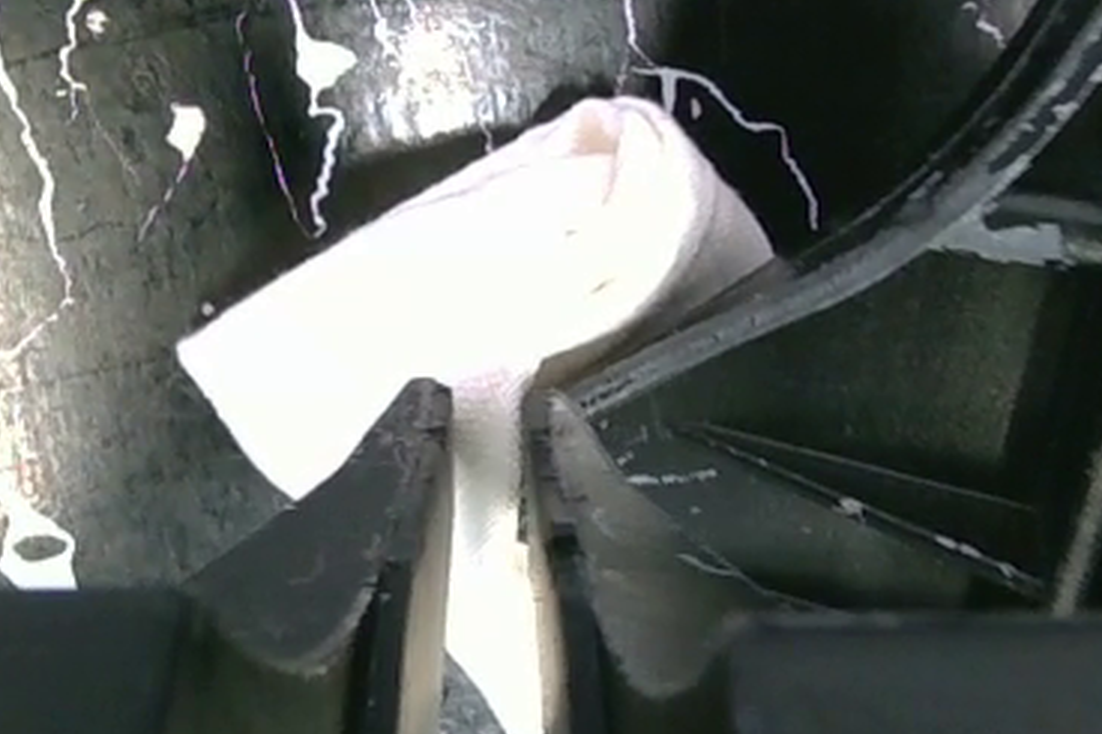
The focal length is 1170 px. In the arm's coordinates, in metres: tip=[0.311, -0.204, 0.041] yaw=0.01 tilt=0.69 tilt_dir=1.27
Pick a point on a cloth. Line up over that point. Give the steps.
Cloth: pixel (597, 226)
Going straight down, the gripper lands at: (487, 405)
Error right in the picture ≈ 0.014 m
Error up in the picture ≈ 0.024 m
Picture right, in the arm's axes = (cos(yaw), sin(yaw)) = (cos(0.01), sin(0.01)) = (1.000, 0.010)
Picture up, in the arm's axes = (-sin(yaw), cos(yaw)) = (-0.010, 1.000)
Move = error right * picture right + error up * picture up = 0.014 * (1.000, 0.010) + 0.024 * (-0.010, 1.000) = (0.014, 0.024) m
New position = tip + move = (0.311, -0.204) + (0.014, 0.024) = (0.325, -0.180) m
Length of the move = sqrt(0.014^2 + 0.024^2) = 0.028 m
Lined up to begin with (within 0.02 m)? 0.028 >= 0.02, so no
